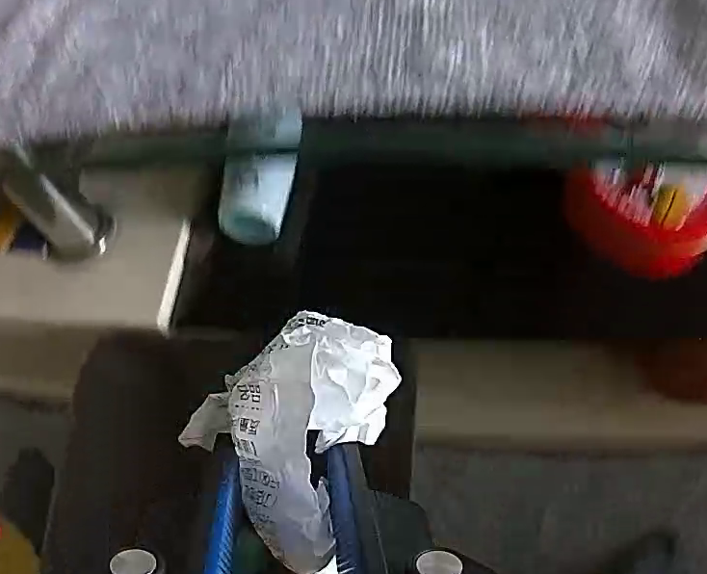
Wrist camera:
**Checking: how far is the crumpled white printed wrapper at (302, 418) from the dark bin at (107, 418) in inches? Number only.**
10

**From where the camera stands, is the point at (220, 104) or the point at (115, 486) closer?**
point at (220, 104)

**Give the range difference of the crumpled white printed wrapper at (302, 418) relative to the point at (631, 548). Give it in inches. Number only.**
-13

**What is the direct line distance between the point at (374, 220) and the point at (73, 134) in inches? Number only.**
8

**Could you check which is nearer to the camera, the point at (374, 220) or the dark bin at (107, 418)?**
dark bin at (107, 418)

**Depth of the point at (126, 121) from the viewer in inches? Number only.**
7

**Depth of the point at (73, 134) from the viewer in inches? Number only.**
7

